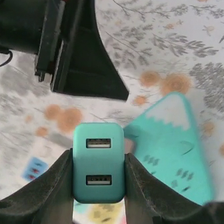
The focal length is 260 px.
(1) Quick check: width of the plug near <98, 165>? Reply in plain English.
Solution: The true width of the plug near <98, 165> is 0.025 m.
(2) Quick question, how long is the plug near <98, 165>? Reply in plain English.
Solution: Measured along its longest side, the plug near <98, 165> is about 0.038 m.
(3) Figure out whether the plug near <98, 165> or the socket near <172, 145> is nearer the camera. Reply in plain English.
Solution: Between the socket near <172, 145> and the plug near <98, 165>, the one closer to the camera is the plug.
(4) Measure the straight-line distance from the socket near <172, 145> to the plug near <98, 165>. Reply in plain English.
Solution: Going straight from the socket near <172, 145> to the plug near <98, 165> covers 0.194 m.
